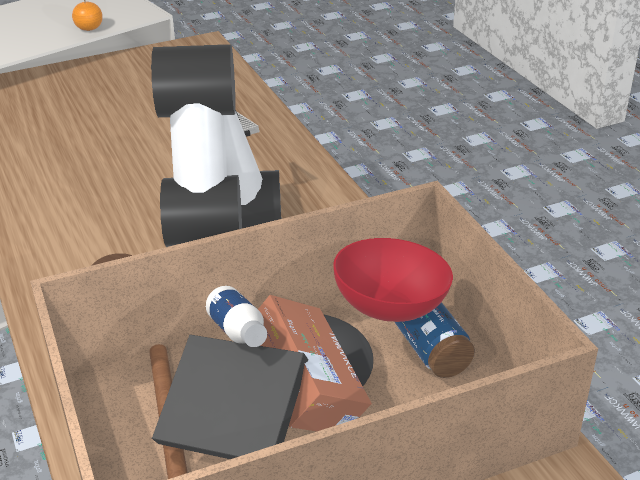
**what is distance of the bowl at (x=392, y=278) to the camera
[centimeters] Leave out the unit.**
137

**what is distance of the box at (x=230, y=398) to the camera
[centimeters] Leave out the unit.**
115

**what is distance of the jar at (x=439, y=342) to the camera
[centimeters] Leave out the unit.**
128

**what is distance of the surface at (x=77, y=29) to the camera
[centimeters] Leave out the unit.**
216

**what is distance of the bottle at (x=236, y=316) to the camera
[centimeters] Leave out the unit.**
117

